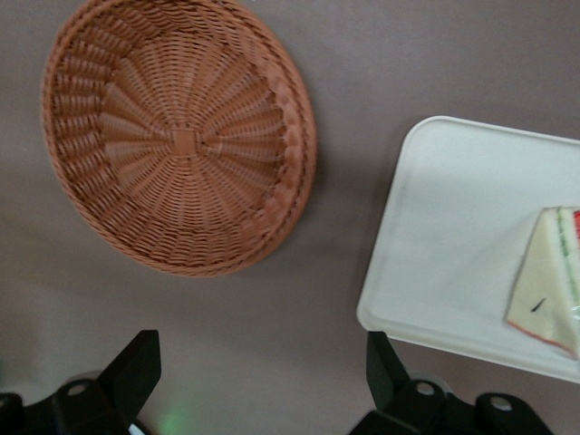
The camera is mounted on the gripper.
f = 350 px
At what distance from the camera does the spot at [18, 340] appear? about 565mm
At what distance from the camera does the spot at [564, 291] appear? about 377mm
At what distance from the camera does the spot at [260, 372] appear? about 503mm
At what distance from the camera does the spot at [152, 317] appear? about 503mm
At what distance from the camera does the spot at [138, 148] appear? about 405mm
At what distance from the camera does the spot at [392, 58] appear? about 340mm
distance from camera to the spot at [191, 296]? about 479mm
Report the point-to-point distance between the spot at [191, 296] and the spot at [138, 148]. about 206mm
